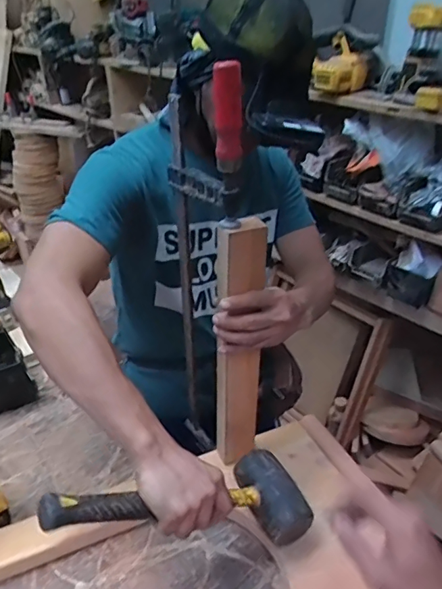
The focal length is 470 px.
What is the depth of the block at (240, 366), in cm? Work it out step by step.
Edges: (240, 219), (240, 459)
Actual size ≈ 33.2 cm
Apparent size = 459 - 219 = 240 px
Distance = focal length · actual size / apparent size = 470 · 33.2 / 240 = 65.0 cm
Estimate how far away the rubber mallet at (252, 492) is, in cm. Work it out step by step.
Edges: (39, 499), (314, 516)
Actual size ≈ 32.7 cm
Apparent size = √((314 - 39)² + (516 - 499)²) = 276 px
Distance = focal length · actual size / apparent size = 470 · 32.7 / 276 = 55.7 cm
